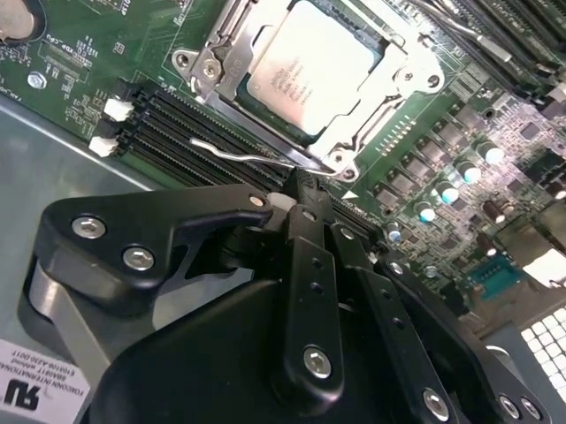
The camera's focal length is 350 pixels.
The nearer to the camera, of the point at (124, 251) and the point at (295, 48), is the point at (124, 251).
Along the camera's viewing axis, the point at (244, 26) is 14 centimetres out.
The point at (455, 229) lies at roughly 19 centimetres from the camera.
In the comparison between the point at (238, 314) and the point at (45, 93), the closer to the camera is the point at (238, 314).
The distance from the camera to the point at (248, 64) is 15 centimetres.
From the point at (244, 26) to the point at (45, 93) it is 10 centimetres.
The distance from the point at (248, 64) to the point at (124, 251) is 10 centimetres.
